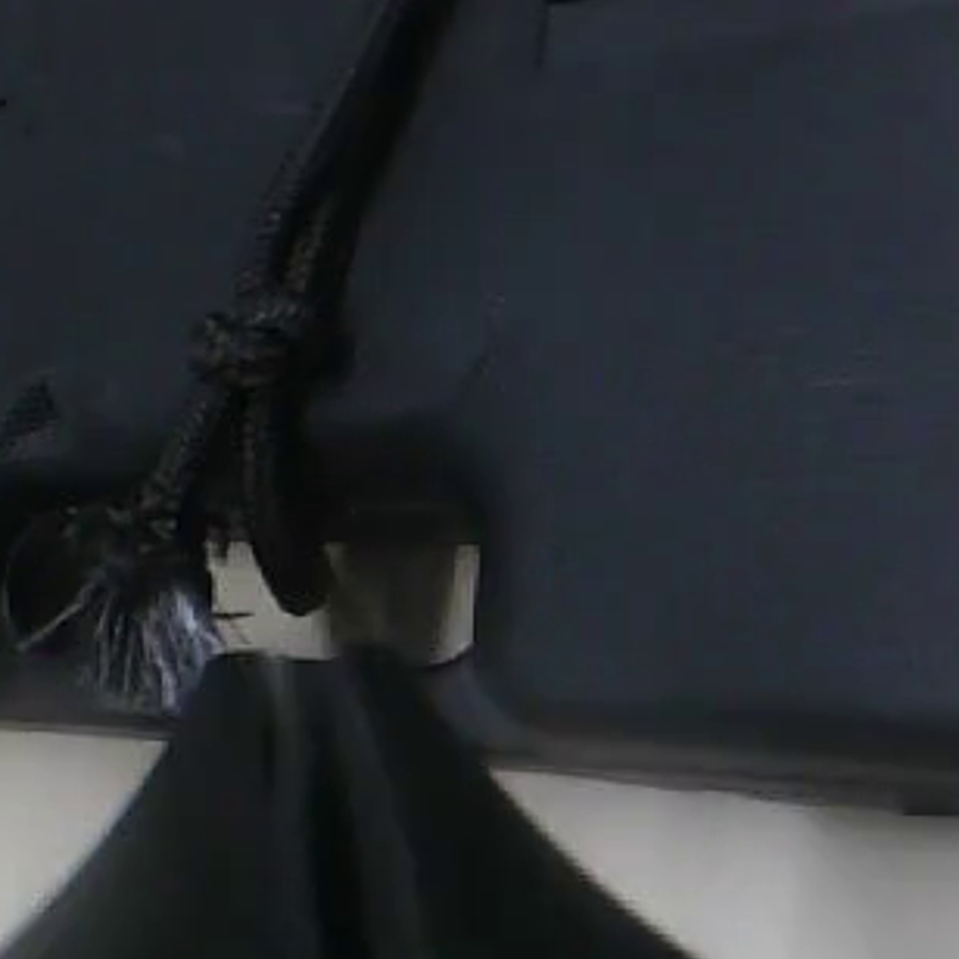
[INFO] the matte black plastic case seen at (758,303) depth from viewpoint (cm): 20.4
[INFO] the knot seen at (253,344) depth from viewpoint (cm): 22.6
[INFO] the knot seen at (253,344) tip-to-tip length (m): 0.019
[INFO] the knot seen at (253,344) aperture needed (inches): 0.5
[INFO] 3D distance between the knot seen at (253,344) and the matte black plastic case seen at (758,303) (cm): 7.1
